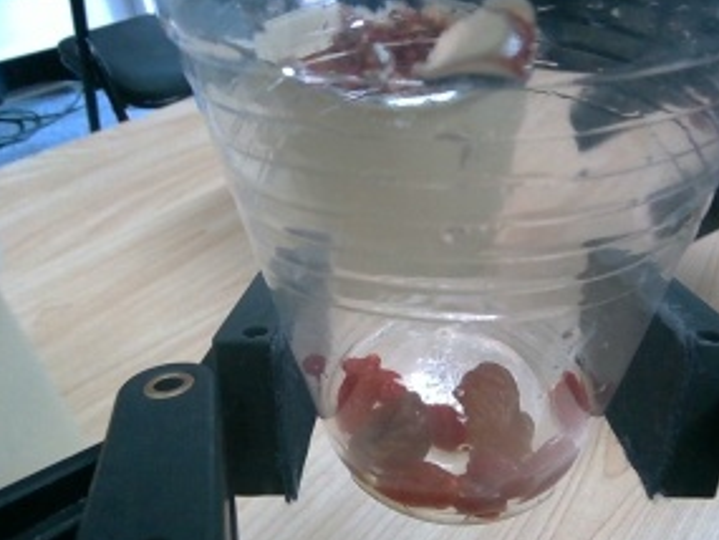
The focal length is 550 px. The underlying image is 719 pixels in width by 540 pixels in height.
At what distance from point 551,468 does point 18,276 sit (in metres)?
0.362

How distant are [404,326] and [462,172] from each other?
0.022 metres

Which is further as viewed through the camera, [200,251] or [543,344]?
[200,251]

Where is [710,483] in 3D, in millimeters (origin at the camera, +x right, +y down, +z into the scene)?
(53, 32, 77)

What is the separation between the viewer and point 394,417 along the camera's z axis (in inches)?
2.93

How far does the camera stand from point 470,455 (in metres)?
0.075

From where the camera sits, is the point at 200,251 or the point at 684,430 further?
the point at 200,251

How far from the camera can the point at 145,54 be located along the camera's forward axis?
1.078m

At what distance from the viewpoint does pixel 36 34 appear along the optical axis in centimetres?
169.7

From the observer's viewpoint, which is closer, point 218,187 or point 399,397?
point 399,397

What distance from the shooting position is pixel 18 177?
439mm

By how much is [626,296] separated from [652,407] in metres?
0.025

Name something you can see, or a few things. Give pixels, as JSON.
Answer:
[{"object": "clear plastic cup", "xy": [465, 281]}]

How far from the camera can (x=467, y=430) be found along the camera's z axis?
2.89 inches

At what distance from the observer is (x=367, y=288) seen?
64 mm

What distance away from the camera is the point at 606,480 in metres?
0.227

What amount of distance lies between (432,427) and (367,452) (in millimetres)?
13

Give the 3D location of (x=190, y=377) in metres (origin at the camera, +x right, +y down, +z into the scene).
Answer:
(-0.022, 0.014, 0.073)
